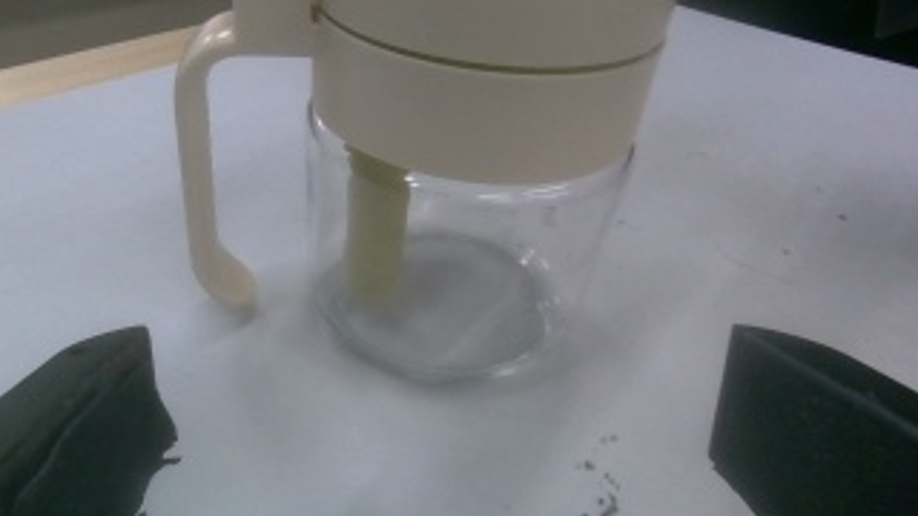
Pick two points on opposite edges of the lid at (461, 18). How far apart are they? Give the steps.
True size ≈ 6.9 cm
Edges: (331, 18), (666, 18)
Size in pixels = 666 - 331 = 335 px
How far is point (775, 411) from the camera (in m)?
0.073
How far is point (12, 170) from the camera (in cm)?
25.3
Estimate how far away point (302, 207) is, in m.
0.247
